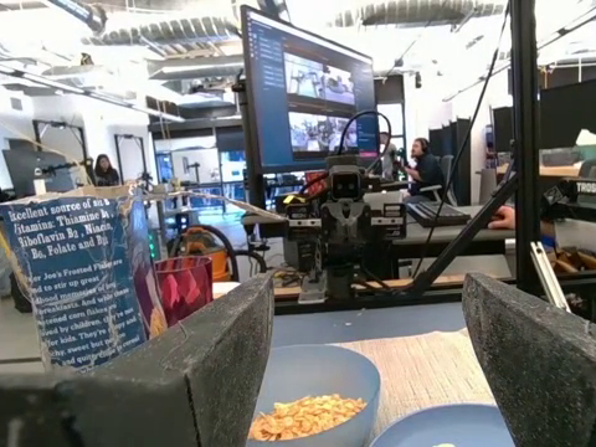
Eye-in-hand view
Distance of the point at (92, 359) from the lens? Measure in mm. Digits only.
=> 252
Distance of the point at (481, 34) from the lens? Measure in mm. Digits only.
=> 4832
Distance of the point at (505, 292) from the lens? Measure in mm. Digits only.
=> 87
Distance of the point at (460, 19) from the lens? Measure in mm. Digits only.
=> 4111
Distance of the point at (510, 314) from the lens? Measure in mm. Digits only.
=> 79
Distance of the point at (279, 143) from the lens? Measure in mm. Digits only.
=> 1113
